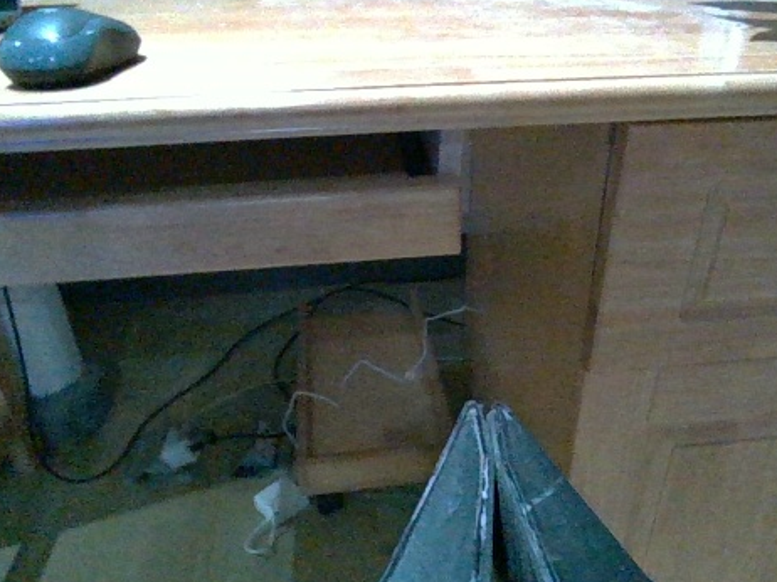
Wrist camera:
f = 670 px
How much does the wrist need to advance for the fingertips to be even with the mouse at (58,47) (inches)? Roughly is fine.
12
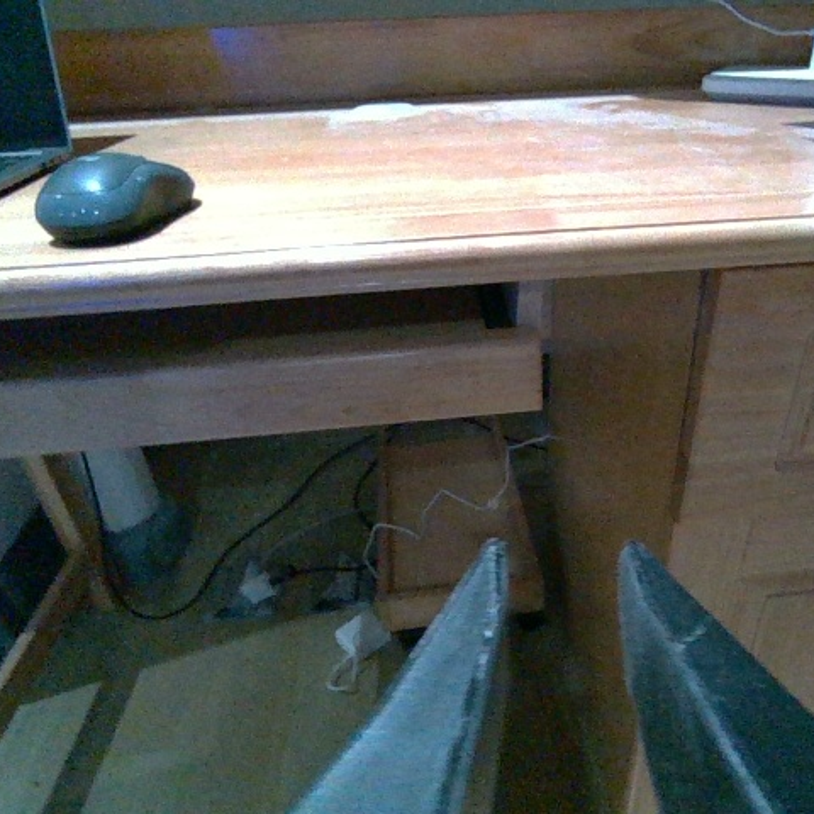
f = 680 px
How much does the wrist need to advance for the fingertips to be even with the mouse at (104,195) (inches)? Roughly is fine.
11
